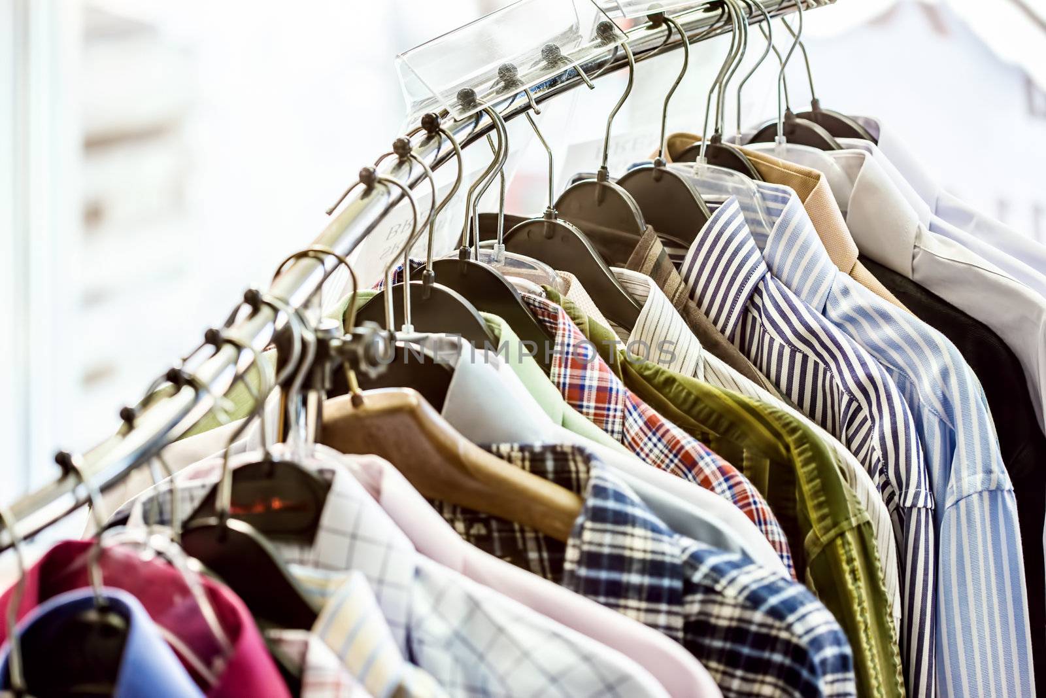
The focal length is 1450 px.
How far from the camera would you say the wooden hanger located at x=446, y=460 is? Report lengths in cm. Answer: It's about 116.2cm away.
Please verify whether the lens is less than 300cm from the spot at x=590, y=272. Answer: yep
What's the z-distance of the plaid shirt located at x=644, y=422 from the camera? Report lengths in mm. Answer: I'd estimate 1358mm.
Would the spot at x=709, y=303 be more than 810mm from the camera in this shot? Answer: yep
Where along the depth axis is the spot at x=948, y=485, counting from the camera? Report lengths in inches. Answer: 55.8in from the camera.
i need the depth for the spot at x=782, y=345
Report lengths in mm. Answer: Roughly 1527mm.
